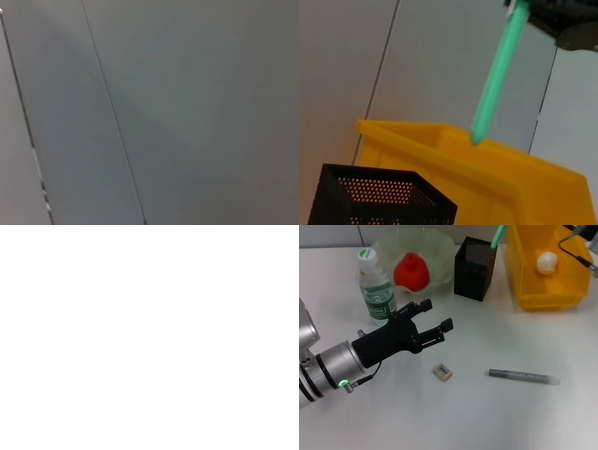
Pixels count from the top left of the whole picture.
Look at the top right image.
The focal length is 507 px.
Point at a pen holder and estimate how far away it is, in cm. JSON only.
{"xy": [381, 215], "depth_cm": 30.4}
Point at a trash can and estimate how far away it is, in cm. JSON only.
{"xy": [519, 187], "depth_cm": 39.2}
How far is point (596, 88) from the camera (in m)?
0.83
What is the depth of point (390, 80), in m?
0.54
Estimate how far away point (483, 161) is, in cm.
55.0
